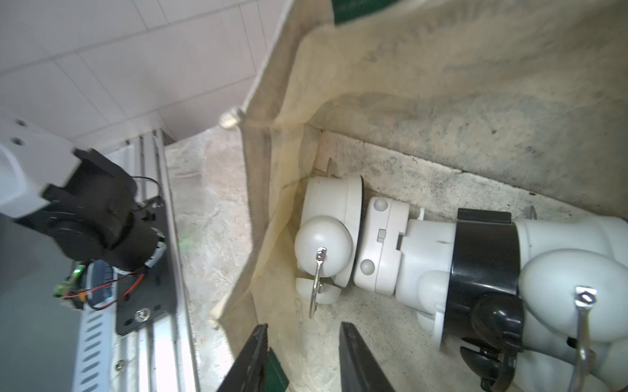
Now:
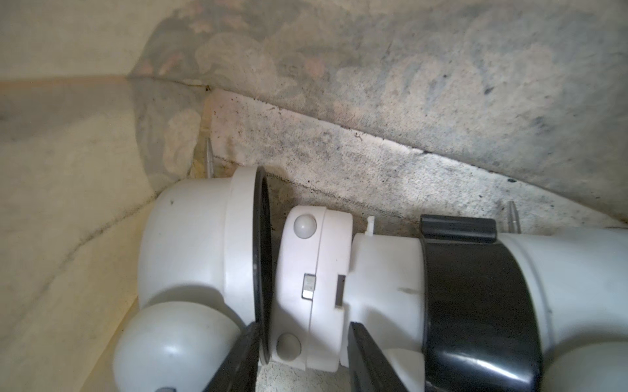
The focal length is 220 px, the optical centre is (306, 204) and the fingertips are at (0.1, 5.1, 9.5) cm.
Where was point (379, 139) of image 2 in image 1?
[429, 162]
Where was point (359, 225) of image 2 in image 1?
[413, 214]
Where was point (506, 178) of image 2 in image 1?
[527, 192]
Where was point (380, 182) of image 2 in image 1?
[429, 191]
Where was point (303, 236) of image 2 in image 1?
[379, 209]
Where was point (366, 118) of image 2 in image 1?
[420, 148]
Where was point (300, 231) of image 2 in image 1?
[378, 206]
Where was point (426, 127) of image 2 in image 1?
[460, 154]
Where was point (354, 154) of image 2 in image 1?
[411, 171]
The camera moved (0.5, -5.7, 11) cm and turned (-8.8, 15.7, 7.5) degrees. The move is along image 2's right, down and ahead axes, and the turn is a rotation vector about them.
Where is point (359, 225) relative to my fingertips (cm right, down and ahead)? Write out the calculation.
Match in image 1: (413, 214)
Lens distortion: small
Corrected for the turn = (413, 214) rotated by (8.8, -15.7, -7.5) degrees = (345, 171)
Parallax in y = 171 − 225 = -54 px
Pixels from centre = 171 − 204 = -33 px
Depth = (focal length × move down − pixels from centre × move ahead) ÷ parallax = (220 × (-5.7) − (-33) × 11) ÷ (-54) = (-1254 − (-363)) ÷ (-54) = -891 ÷ (-54) = 16.5 cm
Right of the camera ≈ 4.0 cm
Down from the camera ≈ 1.4 cm
From the fingertips = (right, down, depth) − fingertips = (4.0, 1.4, 16.5) − (0.1, 5.1, 9.5) = (3.9, -3.7, 7.0) cm
Between the fingers? no
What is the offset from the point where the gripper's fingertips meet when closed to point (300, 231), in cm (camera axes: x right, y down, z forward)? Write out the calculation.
Match in image 1: (378, 206)
Lens distortion: small
Corrected for the turn = (378, 206) rotated by (8.8, -15.7, -7.5) degrees = (313, 167)
Parallax in y = 167 − 231 = -64 px
Pixels from centre = 167 − 204 = -37 px
Depth = (focal length × move down − pixels from centre × move ahead) ÷ parallax = (220 × (-5.7) − (-37) × 11) ÷ (-64) = (-1254 − (-407)) ÷ (-64) = -847 ÷ (-64) = 13.2 cm
Right of the camera = (x − centre x) × depth ÷ focal length = (300 − 306) × 13.2 ÷ 220 = -0.4 cm
Down from the camera = (y − centre y) × depth ÷ focal length = (231 − 204) × 13.2 ÷ 220 = 1.6 cm
From the fingertips = (right, down, depth) − fingertips = (-0.4, 1.6, 13.2) − (0.1, 5.1, 9.5) = (-0.5, -3.5, 3.7) cm
Between the fingers? no
